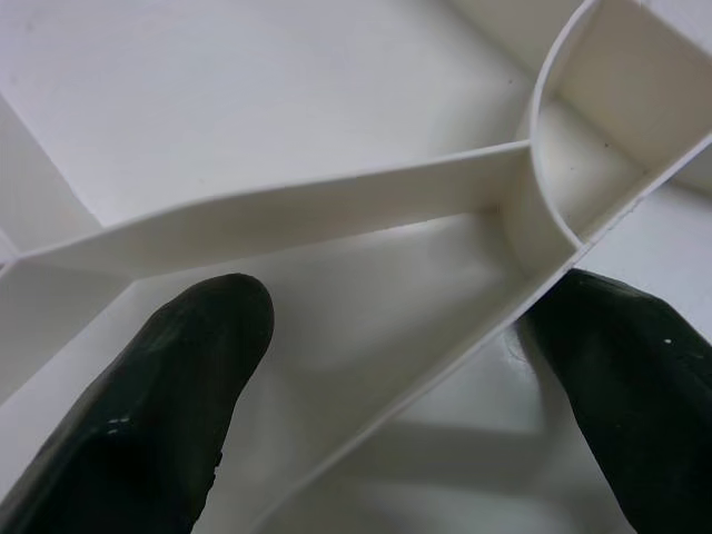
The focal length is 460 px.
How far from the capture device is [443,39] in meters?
0.127

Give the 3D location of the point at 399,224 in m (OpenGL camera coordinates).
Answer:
(0.010, 0.010, -0.111)

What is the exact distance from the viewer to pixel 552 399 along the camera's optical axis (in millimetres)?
95

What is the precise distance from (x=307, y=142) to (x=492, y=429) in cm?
8.5

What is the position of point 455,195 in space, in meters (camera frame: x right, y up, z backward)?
(0.021, 0.016, -0.102)

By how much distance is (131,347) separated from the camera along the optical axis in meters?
0.067

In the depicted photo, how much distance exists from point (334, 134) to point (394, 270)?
0.043 m

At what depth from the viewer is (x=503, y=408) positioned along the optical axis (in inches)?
3.75

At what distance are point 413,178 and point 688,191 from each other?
65 mm

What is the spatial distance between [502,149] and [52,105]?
0.463 feet

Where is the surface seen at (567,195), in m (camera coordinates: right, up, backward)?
(0.050, 0.017, -0.109)

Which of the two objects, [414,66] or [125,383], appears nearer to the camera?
[125,383]

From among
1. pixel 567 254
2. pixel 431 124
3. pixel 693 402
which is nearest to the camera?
pixel 693 402

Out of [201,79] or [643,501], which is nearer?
[643,501]

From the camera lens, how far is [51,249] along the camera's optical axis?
9.1 cm

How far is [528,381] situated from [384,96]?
8.3cm

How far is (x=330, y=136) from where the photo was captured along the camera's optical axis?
0.404ft

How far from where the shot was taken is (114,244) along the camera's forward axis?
96mm

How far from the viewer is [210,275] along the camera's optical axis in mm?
112

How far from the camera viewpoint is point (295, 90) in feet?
0.427

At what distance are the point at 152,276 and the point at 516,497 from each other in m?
0.100

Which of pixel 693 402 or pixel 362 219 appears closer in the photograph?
pixel 693 402

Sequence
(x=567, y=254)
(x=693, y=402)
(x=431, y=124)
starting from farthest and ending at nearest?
(x=431, y=124) > (x=567, y=254) > (x=693, y=402)
